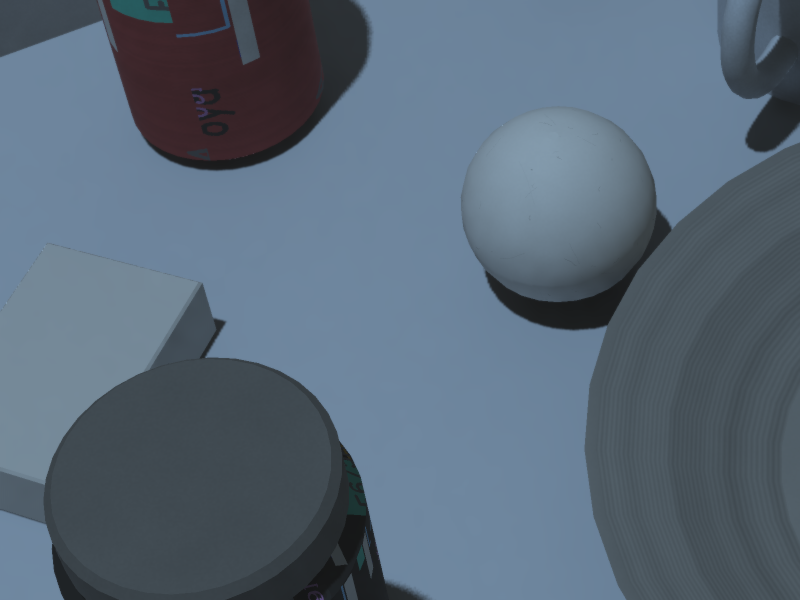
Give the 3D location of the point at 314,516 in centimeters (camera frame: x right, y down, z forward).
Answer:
(-1.8, 4.4, 39.6)

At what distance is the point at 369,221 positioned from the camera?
23.83 inches

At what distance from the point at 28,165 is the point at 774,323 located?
25.1 cm

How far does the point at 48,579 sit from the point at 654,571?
0.549ft

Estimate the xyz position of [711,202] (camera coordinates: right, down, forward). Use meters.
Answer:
(0.091, -0.028, 0.564)

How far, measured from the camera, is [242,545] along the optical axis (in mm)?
394

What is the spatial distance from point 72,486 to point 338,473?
0.057 meters

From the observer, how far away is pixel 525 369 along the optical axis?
1.840 ft

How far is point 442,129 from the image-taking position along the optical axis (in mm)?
628

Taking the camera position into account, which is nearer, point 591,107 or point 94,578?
point 94,578

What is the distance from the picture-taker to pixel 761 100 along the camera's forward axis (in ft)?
2.033

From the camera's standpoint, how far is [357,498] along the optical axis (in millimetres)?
420

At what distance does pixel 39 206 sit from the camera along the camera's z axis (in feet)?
2.055

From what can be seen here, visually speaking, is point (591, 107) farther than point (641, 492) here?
Yes

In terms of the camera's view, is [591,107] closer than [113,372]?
No

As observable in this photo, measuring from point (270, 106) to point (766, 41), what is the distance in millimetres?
157

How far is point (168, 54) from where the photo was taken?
0.588m

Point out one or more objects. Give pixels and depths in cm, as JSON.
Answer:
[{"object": "ball", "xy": [558, 204], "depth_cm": 53.4}]
